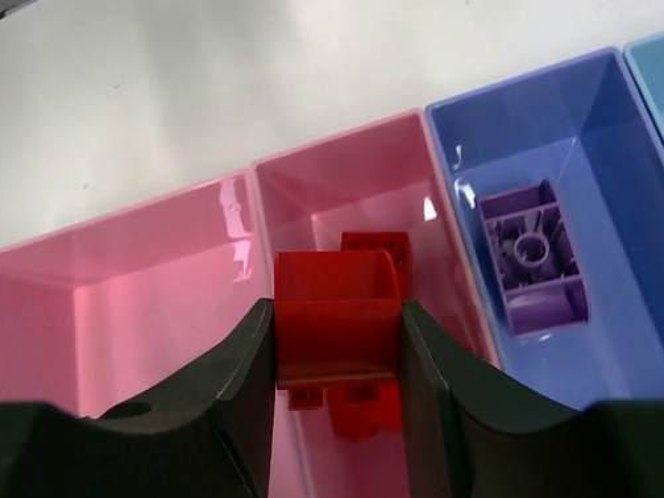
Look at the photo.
camera depth of pixel (x=272, y=401): 12.7 centimetres.
distance camera to pixel (x=445, y=481): 8.1 centimetres.
pixel (x=282, y=240) z-depth: 21.9 centimetres.
lens-to-pixel (x=316, y=165) distance: 22.4 centimetres.
pixel (x=586, y=336) z distance from camera: 22.5 centimetres.
